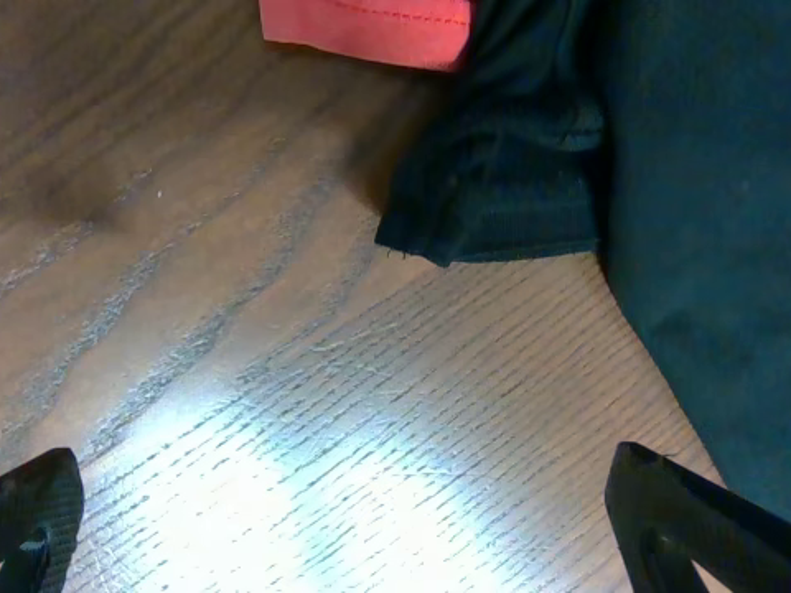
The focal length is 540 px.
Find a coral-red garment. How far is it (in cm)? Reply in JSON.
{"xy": [394, 32], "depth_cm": 14.0}
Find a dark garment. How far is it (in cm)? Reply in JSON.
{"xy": [727, 79], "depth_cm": 14.3}
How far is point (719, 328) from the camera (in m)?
0.184
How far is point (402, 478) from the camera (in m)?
0.183
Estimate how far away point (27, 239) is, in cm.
14.7
